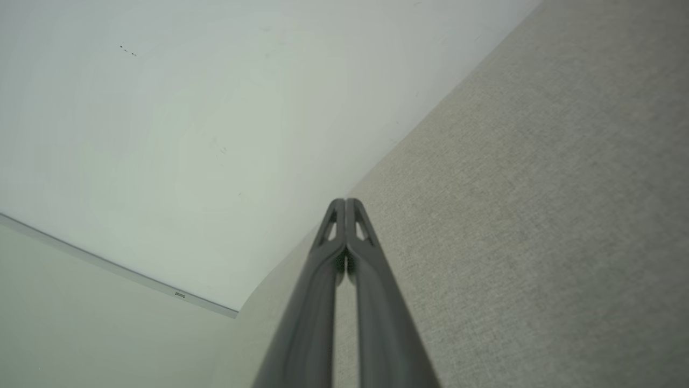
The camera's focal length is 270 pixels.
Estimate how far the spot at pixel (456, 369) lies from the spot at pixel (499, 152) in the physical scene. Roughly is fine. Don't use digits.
seventeen centimetres
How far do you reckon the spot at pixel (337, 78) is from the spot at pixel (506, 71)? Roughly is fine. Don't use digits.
thirty-three centimetres
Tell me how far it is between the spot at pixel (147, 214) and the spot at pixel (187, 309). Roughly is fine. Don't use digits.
forty-seven centimetres
